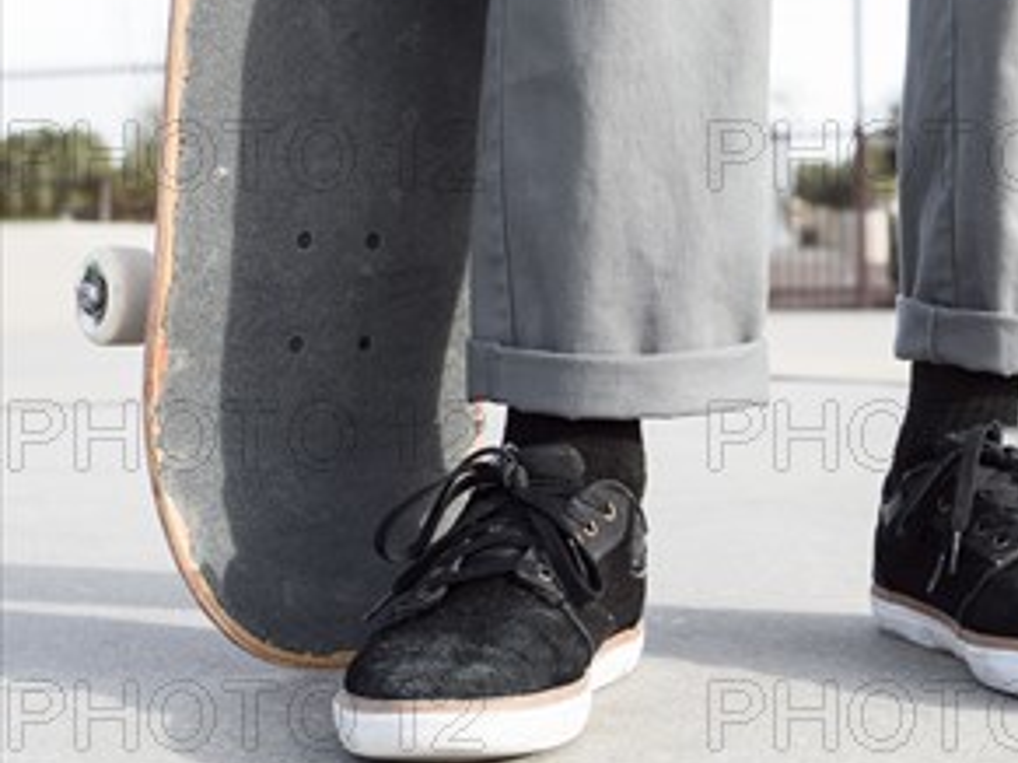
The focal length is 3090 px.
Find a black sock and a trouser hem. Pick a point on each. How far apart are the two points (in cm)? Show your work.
Black sock: pixel (592, 442), depth ≈ 184.7 cm
Trouser hem: pixel (617, 379), depth ≈ 181.2 cm
Difference across the image ≈ 4.2 cm
Depth difference = 184.7 − 181.2 = 3.5 cm
Straight-line distance = √(difference across the image² + depth difference²) = √(4.2² + 3.5²) = 5.5 cm
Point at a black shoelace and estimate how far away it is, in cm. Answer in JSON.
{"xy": [491, 533], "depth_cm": 178.9}
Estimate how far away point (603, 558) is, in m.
1.829
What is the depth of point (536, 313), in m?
1.827
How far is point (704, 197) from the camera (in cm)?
183.7
